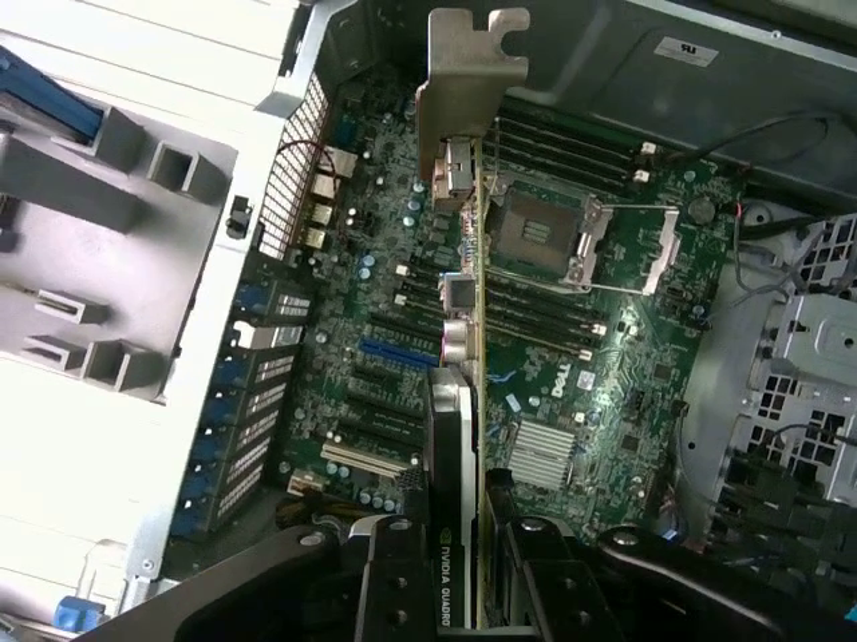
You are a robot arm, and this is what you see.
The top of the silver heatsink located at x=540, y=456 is 21 mm above the table.
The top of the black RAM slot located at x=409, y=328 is 23 mm above the table.
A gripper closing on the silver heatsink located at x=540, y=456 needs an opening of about 44 mm.
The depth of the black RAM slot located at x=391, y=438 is 390 mm.
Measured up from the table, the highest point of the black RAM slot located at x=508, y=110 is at 18 mm.
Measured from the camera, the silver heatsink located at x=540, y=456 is 390 mm away.
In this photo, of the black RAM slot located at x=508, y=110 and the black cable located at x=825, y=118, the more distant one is the black RAM slot.
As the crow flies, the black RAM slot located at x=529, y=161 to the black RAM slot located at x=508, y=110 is 41 mm.
